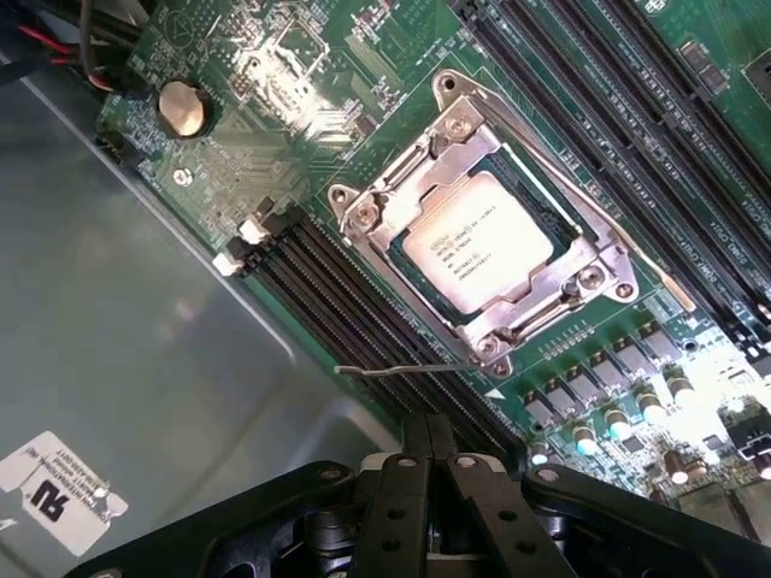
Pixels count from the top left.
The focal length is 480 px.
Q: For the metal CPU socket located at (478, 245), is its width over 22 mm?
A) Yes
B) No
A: A
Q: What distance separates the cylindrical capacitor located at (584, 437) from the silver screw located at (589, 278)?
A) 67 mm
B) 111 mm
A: A
